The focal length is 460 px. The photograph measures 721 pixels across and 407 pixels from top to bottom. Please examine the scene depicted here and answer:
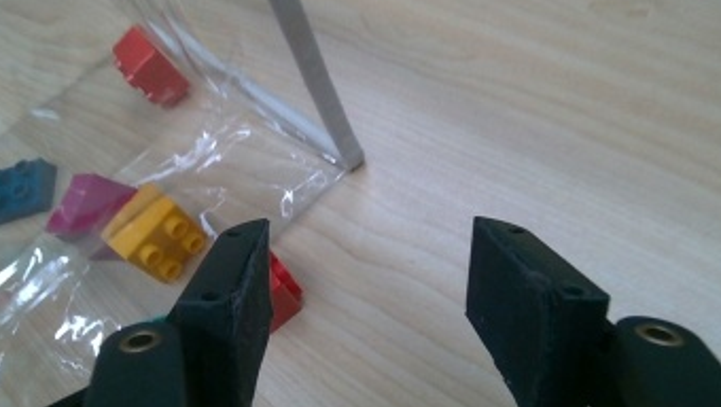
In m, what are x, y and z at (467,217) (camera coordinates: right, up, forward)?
(0.047, -0.006, 0.206)

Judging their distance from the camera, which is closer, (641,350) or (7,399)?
(641,350)

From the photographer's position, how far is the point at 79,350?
20.1 cm

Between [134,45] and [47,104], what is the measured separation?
3.67 inches

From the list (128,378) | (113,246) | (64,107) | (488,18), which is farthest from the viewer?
(64,107)

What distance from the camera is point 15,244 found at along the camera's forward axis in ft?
0.775

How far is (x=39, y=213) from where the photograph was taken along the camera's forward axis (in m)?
0.244

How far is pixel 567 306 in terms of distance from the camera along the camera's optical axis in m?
0.071

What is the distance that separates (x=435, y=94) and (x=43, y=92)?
25.5 cm

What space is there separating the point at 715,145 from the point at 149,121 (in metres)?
0.282

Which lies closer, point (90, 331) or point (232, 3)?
point (90, 331)

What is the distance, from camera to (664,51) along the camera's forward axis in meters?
0.233

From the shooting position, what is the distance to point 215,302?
0.069 metres

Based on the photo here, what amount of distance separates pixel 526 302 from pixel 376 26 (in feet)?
0.751

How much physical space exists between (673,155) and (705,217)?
0.030m

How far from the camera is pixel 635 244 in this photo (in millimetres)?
190

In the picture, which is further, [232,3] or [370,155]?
[232,3]

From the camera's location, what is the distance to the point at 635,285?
18.2 cm

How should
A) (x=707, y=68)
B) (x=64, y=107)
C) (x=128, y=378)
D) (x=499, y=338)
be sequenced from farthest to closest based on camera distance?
(x=64, y=107), (x=707, y=68), (x=499, y=338), (x=128, y=378)

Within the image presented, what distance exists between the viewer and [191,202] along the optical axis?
0.232m

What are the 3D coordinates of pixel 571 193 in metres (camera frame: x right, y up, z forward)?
(0.091, 0.004, 0.204)

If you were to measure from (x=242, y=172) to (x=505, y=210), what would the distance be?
0.129 metres

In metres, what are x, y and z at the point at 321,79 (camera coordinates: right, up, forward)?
(-0.016, 0.050, 0.186)
